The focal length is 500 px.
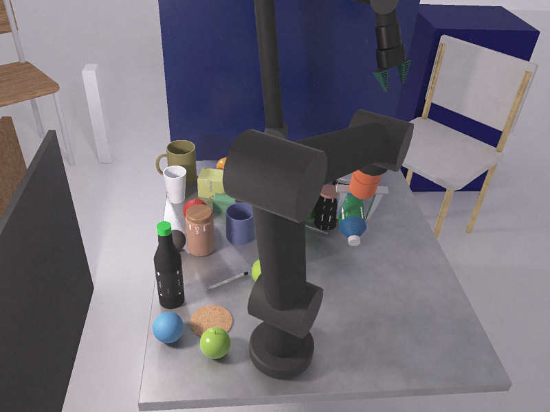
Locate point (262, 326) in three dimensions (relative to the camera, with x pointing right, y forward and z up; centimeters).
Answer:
(-2.8, 110.3, -26.7)

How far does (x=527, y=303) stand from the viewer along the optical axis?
82.09 inches

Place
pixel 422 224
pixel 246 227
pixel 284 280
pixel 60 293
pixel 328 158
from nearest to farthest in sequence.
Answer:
pixel 328 158
pixel 284 280
pixel 246 227
pixel 422 224
pixel 60 293

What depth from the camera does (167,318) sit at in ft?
3.499

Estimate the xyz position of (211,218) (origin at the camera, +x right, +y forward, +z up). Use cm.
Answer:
(-16.1, 126.7, -3.2)

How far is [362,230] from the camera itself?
1272mm

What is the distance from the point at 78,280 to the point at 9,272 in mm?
598

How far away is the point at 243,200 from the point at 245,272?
1.878ft

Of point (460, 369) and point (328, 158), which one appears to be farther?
point (460, 369)

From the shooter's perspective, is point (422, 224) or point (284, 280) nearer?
point (284, 280)

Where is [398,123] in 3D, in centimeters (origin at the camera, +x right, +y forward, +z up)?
(25.0, 101.3, 16.7)

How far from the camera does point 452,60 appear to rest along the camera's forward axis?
2156mm

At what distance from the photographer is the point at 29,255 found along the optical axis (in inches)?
53.65

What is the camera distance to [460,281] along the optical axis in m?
2.164

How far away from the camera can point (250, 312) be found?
985 millimetres

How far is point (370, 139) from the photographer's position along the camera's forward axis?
36.48 inches

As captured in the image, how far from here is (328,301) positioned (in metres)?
1.218

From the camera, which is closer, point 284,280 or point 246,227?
point 284,280

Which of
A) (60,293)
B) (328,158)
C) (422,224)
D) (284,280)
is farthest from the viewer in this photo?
(60,293)

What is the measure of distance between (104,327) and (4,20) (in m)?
1.685

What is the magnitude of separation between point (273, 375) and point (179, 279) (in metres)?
0.299

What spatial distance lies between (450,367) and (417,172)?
107.9 cm

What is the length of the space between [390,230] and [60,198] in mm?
1051
